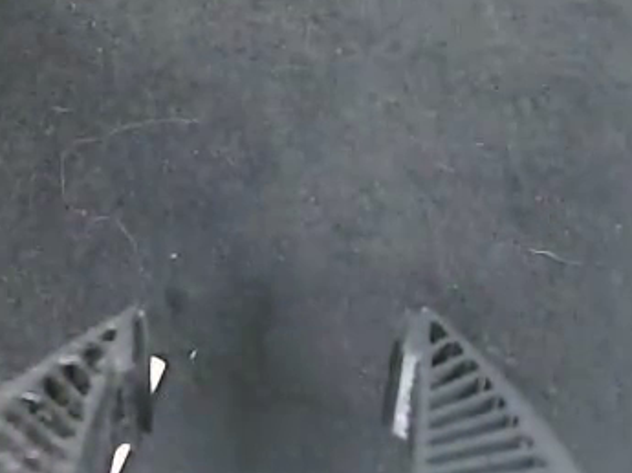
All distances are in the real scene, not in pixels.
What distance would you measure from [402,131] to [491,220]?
0.027 metres

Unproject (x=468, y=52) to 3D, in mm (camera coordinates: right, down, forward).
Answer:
(34, -41, 193)

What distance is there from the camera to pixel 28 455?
9.6 centimetres

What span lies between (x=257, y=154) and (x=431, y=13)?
0.054 metres

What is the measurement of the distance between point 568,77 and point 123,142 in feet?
0.334

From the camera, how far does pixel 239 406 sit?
0.529 ft

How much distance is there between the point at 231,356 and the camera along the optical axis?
6.43 inches

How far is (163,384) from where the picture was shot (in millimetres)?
159

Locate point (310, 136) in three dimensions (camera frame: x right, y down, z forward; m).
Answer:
(-0.001, -0.021, 0.179)

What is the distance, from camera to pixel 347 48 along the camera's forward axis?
186 mm

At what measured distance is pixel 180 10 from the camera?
0.179 metres

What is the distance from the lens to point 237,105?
0.176 meters

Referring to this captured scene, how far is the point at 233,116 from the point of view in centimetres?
17.6

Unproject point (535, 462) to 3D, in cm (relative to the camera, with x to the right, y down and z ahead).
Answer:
(2.5, 2.6, 10.1)

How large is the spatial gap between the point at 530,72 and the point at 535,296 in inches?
2.01

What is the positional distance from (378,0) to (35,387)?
12.3cm

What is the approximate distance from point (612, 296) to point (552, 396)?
0.086 feet

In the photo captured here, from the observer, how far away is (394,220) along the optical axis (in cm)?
17.9
